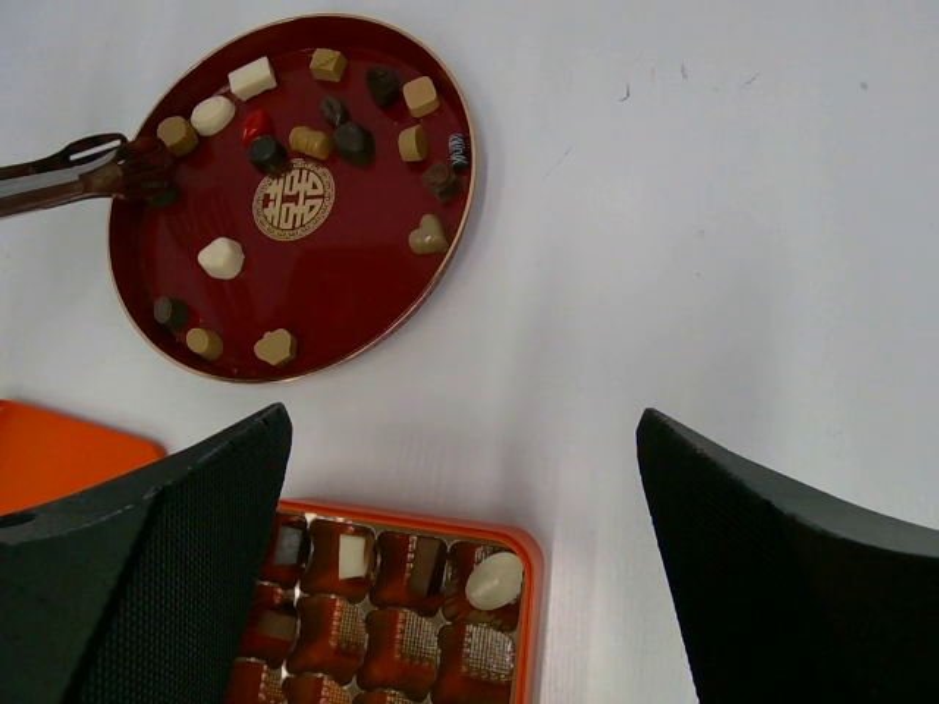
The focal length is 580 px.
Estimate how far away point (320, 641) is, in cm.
34.6
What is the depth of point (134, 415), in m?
0.437
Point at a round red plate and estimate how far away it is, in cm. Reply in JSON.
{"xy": [344, 285], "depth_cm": 41.8}
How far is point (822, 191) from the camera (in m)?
0.363
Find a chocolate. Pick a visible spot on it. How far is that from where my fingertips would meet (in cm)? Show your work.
Where the fingertips would meet: pixel (460, 420), depth ≈ 14.9 cm
Chocolate: pixel (354, 140), depth ≈ 42.9 cm
Ahead = object depth - fingertip depth = 42.9 - 14.9 = 28.0 cm
Right of the fingertips ≈ -8.5 cm
Down from the fingertips ≈ -17.6 cm
Straight-line distance = √(ahead² + right² + down²) = √(28.0² + (-8.5)² + (-17.6)²) = 34.1 cm
